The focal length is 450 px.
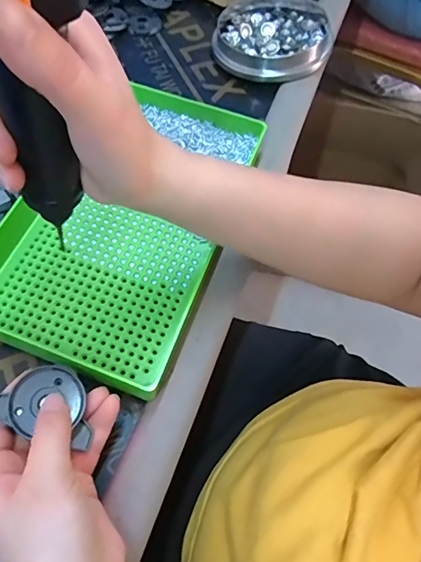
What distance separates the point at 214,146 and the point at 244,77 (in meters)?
0.114

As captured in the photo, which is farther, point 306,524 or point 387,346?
point 387,346

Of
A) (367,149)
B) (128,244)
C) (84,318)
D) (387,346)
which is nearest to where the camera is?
(84,318)

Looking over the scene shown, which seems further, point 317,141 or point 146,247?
point 317,141

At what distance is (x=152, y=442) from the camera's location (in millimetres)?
277

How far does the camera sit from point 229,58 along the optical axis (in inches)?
17.68

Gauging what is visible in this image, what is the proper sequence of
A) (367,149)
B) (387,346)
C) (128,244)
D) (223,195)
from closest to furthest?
(223,195) → (128,244) → (387,346) → (367,149)

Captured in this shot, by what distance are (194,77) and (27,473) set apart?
0.394 meters

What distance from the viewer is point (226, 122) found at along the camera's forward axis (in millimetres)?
383

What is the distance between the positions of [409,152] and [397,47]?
0.248m

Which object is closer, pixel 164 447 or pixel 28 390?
pixel 28 390

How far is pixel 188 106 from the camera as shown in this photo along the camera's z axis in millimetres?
383

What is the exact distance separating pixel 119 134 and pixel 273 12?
408 millimetres

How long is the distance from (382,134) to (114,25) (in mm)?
827

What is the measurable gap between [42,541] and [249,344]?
298mm

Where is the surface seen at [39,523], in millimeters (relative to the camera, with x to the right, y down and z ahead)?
(-79, 112, 199)

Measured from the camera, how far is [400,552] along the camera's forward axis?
27.6 centimetres

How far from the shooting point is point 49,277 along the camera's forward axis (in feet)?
1.048

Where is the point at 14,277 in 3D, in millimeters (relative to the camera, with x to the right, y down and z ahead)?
(-144, -2, 317)

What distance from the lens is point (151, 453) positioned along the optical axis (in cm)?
27.3

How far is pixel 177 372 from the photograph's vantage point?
0.979ft

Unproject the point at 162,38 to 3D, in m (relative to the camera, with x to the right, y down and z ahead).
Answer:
(-0.052, -0.259, 0.482)

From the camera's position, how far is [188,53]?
1.549ft
